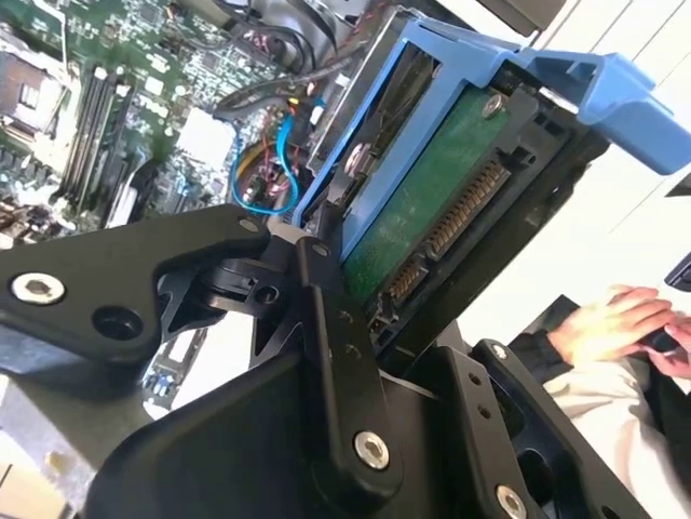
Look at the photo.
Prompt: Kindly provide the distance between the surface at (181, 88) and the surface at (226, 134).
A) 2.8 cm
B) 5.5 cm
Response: B

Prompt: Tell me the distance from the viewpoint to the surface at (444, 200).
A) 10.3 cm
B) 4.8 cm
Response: A

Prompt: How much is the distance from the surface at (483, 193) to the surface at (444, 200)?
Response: 1.0 cm

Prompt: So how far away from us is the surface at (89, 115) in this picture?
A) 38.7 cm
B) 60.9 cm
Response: A

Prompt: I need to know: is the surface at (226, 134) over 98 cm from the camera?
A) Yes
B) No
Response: B

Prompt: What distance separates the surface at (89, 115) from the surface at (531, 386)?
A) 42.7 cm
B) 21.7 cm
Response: A

